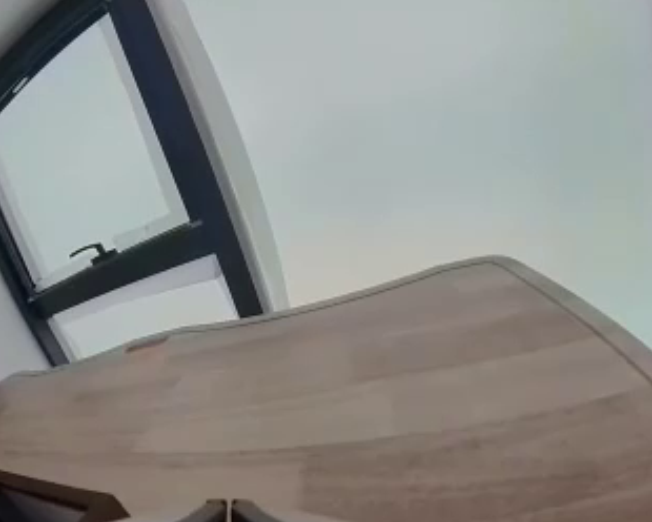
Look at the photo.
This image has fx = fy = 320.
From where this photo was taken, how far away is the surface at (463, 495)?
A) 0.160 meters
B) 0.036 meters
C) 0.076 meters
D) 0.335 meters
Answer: A) 0.160 meters
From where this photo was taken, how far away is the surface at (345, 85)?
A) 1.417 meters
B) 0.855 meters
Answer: B) 0.855 meters
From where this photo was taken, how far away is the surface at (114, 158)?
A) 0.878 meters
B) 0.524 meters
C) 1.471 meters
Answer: A) 0.878 meters
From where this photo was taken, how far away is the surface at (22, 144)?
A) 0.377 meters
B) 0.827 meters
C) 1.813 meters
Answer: B) 0.827 meters
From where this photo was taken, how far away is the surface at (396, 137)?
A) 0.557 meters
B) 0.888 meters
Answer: B) 0.888 meters
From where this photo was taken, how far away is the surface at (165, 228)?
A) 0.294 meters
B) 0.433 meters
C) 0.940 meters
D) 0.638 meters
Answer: C) 0.940 meters
